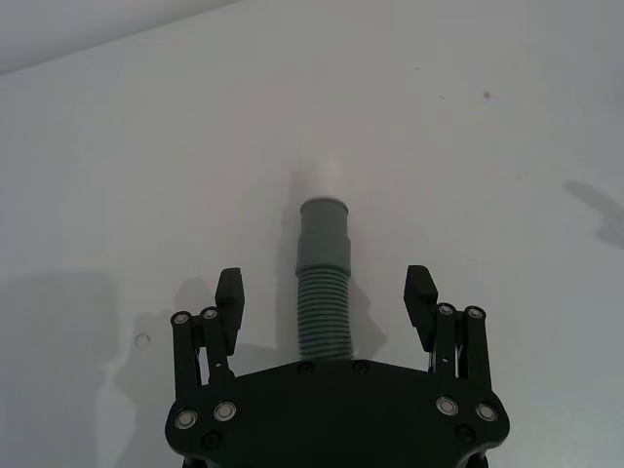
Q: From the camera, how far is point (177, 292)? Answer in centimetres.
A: It's 21 cm away.
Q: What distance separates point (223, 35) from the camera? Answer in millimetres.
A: That's 288 mm.
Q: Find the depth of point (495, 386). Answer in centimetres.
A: Around 19 cm.
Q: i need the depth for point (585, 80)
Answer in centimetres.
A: Its depth is about 29 cm.
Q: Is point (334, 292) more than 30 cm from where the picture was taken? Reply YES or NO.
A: NO
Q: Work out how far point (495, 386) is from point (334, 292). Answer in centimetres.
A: Roughly 10 cm in a straight line.
